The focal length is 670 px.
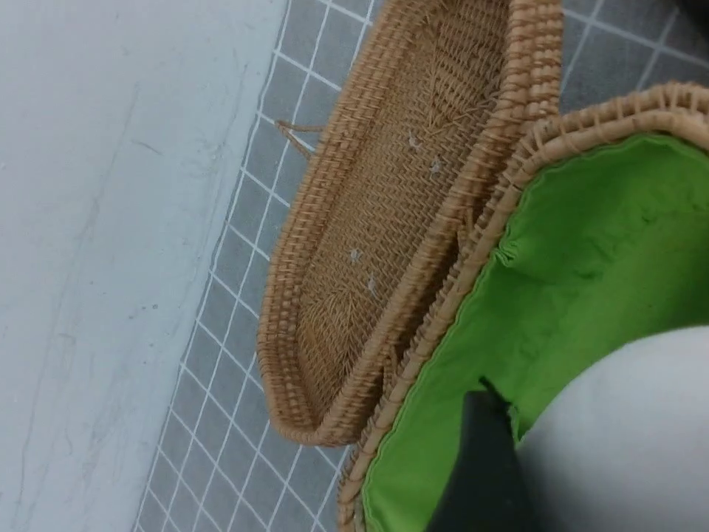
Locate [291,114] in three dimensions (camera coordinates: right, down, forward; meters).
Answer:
(-0.050, -0.121, 0.537)

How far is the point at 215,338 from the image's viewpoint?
0.609 m

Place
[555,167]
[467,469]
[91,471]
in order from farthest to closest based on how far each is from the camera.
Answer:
[91,471] → [555,167] → [467,469]

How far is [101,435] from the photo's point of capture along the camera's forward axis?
629 mm

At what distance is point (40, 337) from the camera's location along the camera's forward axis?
53.7 centimetres

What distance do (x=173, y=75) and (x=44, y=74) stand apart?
0.278 ft

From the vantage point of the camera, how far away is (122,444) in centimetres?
65.1

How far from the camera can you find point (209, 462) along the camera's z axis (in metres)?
0.617

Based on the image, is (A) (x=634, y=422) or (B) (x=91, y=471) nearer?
(A) (x=634, y=422)

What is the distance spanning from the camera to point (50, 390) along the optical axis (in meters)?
0.569

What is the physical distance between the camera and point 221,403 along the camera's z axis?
0.603 meters

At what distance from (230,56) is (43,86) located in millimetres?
133

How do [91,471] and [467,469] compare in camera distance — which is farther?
[91,471]

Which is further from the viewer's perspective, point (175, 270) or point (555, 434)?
point (175, 270)

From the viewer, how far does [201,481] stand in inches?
24.69

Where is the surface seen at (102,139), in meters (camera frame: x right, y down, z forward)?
(-0.173, -0.087, 0.476)

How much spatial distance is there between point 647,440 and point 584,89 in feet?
0.989

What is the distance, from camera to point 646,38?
1.100 ft

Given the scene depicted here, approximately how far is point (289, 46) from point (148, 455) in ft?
1.371

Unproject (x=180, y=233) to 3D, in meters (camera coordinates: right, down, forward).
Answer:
(-0.143, -0.026, 0.564)

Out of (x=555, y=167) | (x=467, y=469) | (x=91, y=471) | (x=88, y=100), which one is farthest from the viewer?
(x=91, y=471)

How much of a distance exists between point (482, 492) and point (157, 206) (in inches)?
19.13

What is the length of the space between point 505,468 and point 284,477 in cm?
46.9
